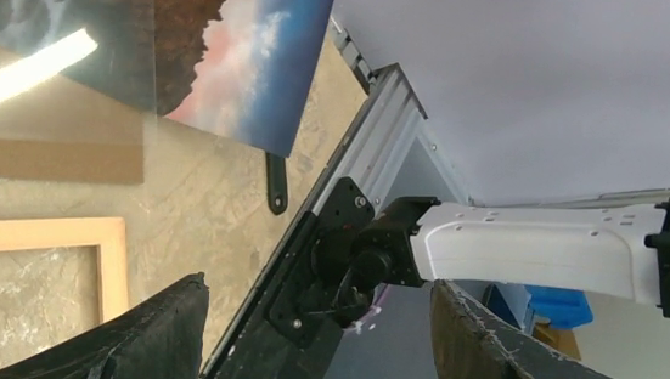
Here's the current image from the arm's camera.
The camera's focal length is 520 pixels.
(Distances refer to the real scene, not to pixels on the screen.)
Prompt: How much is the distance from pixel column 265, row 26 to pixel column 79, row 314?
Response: Somewhere around 278 mm.

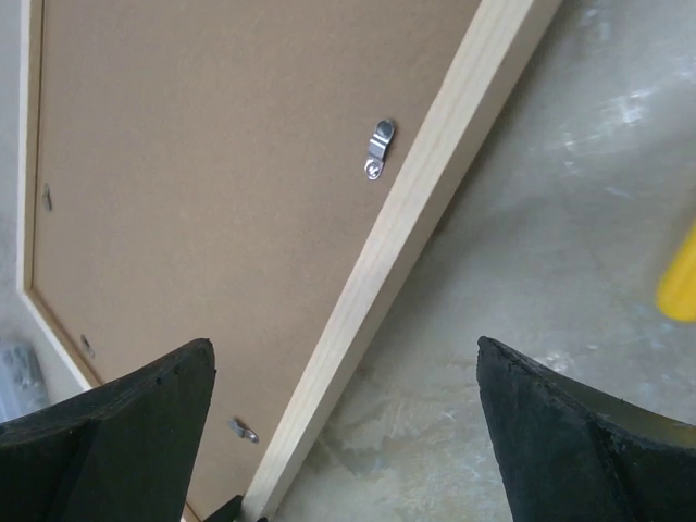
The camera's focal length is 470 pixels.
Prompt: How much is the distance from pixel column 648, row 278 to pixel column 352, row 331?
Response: Somewhere around 119 mm.

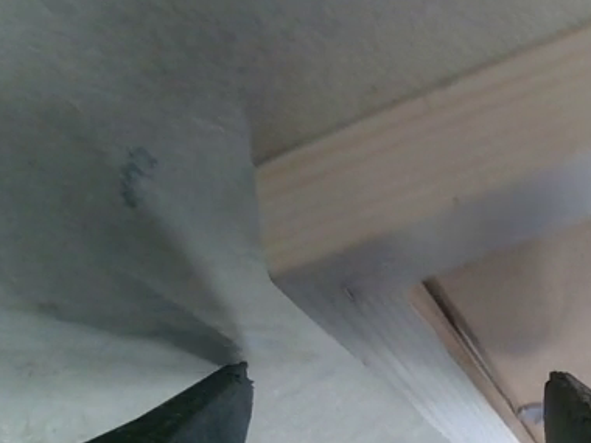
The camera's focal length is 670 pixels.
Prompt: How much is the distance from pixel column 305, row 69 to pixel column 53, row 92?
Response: Somewhere around 31 mm.

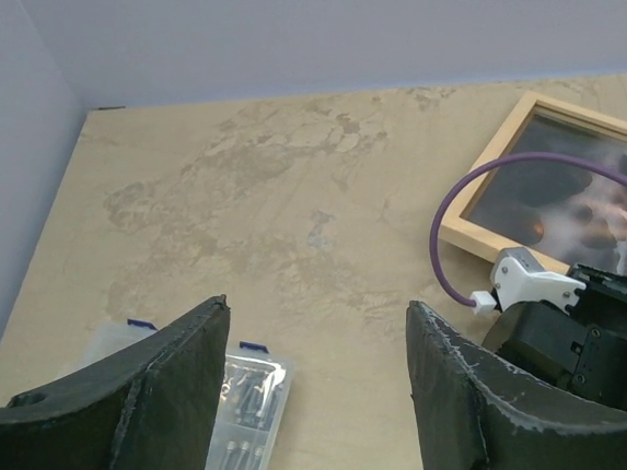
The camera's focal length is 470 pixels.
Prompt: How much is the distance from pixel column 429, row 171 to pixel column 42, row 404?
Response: Somewhere around 587 mm.

